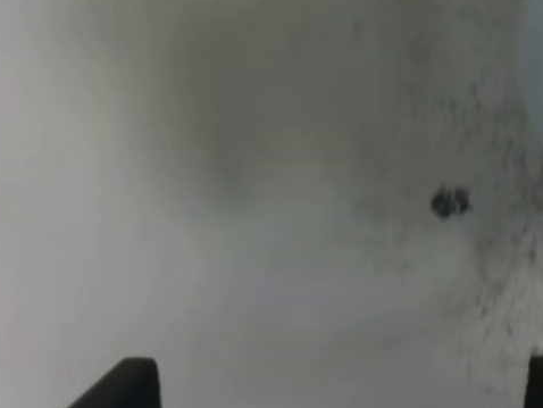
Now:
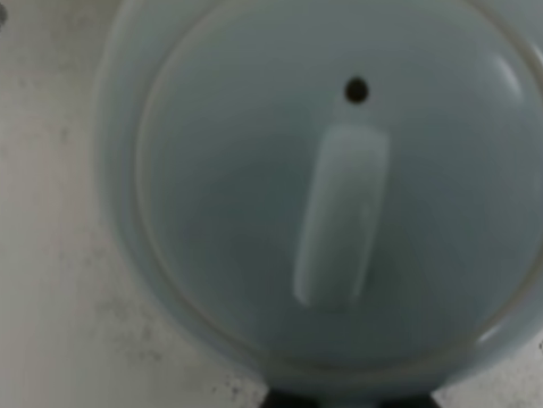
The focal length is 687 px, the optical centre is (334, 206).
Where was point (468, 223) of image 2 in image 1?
out of view
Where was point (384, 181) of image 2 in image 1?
out of view
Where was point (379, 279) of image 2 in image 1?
out of view
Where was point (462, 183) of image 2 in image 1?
out of view
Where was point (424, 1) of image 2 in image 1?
out of view
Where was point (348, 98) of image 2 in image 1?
out of view
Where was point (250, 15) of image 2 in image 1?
out of view
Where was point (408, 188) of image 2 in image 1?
out of view
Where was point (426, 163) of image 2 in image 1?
out of view
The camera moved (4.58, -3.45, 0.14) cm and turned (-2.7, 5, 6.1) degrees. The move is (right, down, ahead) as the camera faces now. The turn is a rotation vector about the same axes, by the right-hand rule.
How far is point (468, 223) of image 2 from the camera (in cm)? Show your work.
In image 1: out of view, so can't triangulate
Estimated depth ≈ 10.6 cm
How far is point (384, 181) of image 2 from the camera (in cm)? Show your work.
In image 1: out of view, so can't triangulate
Estimated depth ≈ 10.1 cm
